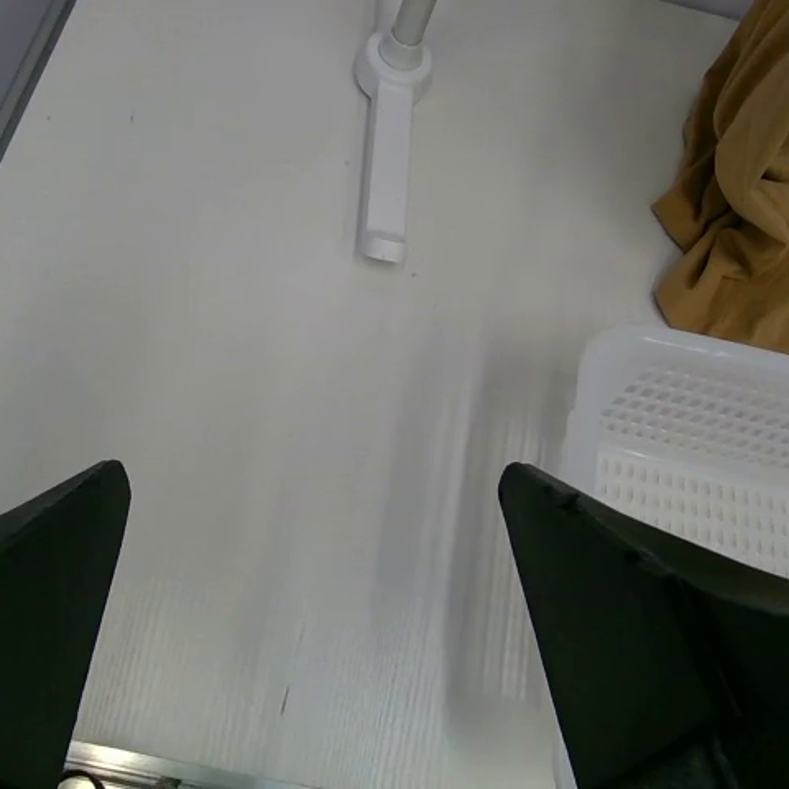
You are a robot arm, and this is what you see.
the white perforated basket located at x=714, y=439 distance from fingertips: 37.3 centimetres.
